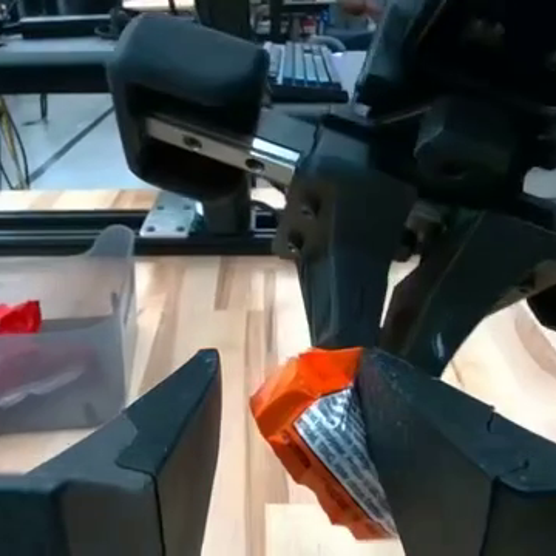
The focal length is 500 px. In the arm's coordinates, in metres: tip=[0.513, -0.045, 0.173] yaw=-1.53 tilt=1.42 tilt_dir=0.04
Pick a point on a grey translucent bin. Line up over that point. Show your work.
Grey translucent bin: at (20, 383)
Going straight down, the gripper lands: below the image
Offset right in the image ~ -0.145 m
Offset up in the image ~ 0.142 m
Image right, in the arm's axes = (cos(yaw), sin(yaw)) = (cos(-1.53), sin(-1.53)) = (0.041, -0.999)
Image up, in the arm's axes = (-sin(yaw), cos(yaw)) = (0.999, 0.041)
Move = offset right * image right + offset up * image up = -0.145 * (0.041, -0.999) + 0.142 * (0.999, 0.041) = (0.136, 0.151) m
Goal = tip + move = (0.513, -0.045) + (0.136, 0.151) = (0.649, 0.106) m
Length of the move = sqrt(0.136**2 + 0.151**2) = 0.203 m
Lined up to begin with (within 0.02 m)? 0.203 >= 0.02, so no
